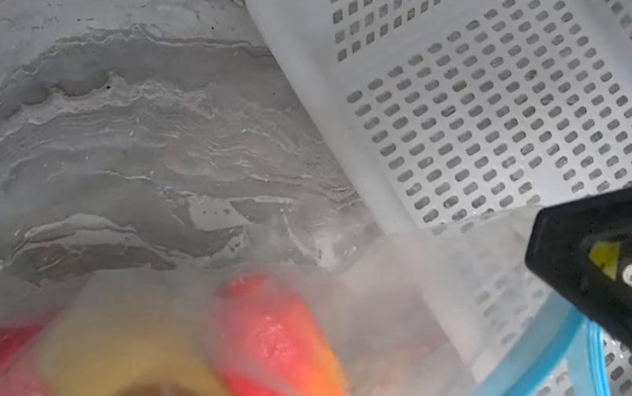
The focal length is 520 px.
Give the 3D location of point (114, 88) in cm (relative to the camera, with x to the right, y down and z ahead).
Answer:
(-11.7, -5.8, 34.7)

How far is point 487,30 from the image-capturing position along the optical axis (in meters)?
0.357

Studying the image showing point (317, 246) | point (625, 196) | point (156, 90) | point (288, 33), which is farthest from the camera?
point (156, 90)

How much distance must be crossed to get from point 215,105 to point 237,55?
3.4cm

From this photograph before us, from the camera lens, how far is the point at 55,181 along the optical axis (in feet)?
1.088

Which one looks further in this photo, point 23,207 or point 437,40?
point 437,40

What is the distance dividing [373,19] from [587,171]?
0.166 metres

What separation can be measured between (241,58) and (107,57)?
3.10 inches

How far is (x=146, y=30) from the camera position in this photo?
0.358m

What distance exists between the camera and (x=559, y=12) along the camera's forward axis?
36.1 centimetres

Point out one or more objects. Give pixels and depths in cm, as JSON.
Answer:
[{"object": "white perforated basket", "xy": [551, 75], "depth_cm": 34.9}]

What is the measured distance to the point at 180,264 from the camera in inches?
12.59

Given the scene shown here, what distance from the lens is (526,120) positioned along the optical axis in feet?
1.117

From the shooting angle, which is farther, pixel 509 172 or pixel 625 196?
pixel 509 172

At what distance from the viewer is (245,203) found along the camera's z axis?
1.083ft

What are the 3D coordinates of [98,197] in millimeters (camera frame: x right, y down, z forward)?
(-123, 2, 330)

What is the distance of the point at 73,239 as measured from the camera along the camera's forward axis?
32.3cm

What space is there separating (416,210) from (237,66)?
140mm
